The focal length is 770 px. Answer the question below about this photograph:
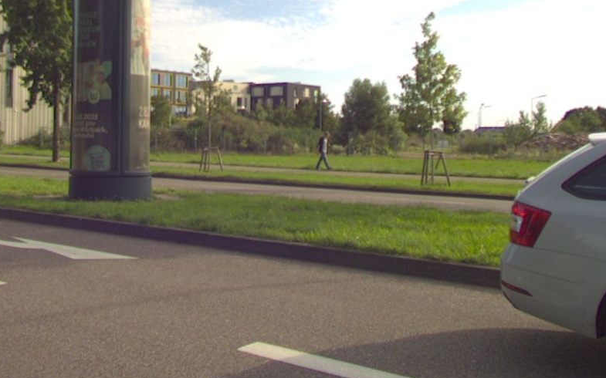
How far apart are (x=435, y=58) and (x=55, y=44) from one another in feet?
62.2

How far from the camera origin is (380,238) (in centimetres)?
884

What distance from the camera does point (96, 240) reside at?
986 cm

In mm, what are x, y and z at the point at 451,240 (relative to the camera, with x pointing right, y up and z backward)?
(1582, -526, -8775)

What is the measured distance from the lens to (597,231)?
4.64 m

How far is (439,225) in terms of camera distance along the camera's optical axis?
1000 cm

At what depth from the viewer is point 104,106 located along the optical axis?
1319cm

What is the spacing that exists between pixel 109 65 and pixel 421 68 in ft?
43.1

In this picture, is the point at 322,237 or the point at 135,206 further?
the point at 135,206

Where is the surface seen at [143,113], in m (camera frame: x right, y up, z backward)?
(-2.92, 1.32, -13.68)

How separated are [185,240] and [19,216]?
3.58 metres

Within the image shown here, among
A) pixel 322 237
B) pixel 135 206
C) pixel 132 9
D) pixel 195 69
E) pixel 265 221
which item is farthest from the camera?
pixel 195 69

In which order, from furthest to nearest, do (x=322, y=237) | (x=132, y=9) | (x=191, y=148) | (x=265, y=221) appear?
(x=191, y=148), (x=132, y=9), (x=265, y=221), (x=322, y=237)

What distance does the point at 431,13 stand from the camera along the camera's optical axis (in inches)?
960

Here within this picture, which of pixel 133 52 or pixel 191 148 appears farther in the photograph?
pixel 191 148

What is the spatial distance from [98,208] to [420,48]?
15.3 meters

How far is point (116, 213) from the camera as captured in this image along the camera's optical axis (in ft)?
36.6

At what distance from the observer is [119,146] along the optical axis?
1325 centimetres

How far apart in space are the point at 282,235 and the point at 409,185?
18107 millimetres

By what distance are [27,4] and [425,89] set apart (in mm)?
21705

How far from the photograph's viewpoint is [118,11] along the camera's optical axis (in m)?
13.1

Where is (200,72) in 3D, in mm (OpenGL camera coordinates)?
(-4091, 4455, -29782)
